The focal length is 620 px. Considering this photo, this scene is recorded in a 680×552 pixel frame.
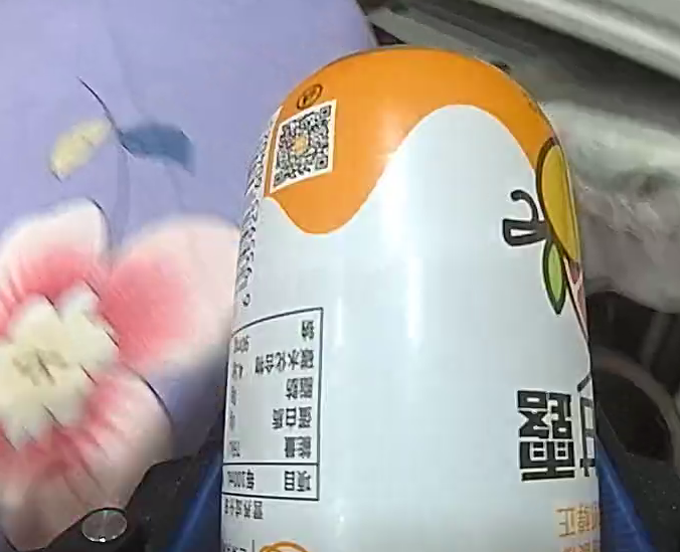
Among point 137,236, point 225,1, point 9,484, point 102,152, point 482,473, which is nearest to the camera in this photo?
point 482,473

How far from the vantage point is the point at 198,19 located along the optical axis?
0.389 meters

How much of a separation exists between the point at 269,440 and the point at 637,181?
622mm

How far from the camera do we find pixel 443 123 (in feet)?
0.307

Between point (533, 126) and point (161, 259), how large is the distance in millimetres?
167

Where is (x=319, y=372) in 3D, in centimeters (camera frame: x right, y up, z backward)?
(-0.3, -1.3, -8.5)

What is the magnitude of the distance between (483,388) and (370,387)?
1.5 cm

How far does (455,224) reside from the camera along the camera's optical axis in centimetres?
8.8

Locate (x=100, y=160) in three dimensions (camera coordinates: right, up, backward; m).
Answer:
(-0.120, 0.055, -0.287)

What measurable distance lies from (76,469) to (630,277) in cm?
66.1

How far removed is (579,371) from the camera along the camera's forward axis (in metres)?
0.090

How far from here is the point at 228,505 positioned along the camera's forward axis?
0.090 metres

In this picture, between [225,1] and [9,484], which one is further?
[225,1]

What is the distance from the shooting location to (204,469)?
0.323 feet

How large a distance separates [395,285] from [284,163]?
0.102 feet

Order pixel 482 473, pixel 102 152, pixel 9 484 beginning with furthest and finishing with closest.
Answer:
pixel 102 152
pixel 9 484
pixel 482 473

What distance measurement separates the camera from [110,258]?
0.775ft

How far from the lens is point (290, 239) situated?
0.095 m

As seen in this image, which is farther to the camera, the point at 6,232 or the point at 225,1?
the point at 225,1

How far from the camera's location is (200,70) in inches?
13.14

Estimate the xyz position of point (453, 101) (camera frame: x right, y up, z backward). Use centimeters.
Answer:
(1.8, 2.8, -9.6)

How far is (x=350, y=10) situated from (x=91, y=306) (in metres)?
0.251
